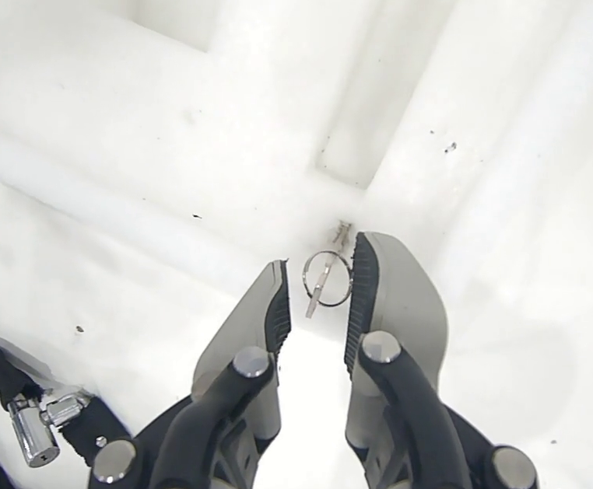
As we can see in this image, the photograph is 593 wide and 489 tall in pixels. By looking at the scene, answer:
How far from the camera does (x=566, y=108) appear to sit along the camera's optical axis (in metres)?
0.108

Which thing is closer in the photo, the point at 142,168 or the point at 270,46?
the point at 270,46

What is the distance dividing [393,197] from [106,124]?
0.387 feet

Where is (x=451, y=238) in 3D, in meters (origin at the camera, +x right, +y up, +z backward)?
(0.056, 0.003, -0.131)

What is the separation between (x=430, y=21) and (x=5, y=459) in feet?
1.459

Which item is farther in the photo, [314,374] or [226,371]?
[314,374]

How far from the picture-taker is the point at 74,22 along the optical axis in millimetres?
145

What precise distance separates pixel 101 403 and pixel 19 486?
17.5 cm

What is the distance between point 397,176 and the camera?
0.131 metres

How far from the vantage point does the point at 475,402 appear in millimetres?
188

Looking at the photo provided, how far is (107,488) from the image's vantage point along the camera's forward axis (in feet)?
0.216

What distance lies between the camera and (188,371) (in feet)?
0.762

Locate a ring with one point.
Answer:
[319, 284]

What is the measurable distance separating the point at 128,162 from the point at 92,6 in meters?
0.058

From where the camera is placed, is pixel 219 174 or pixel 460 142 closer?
pixel 460 142

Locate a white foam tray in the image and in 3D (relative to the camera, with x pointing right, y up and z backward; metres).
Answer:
[71, 62], at (-0.088, 0.071, -0.150)

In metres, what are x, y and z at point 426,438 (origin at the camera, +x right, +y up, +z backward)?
(0.023, -0.035, -0.063)

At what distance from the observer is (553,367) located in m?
0.170

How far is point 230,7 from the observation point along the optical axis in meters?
0.130
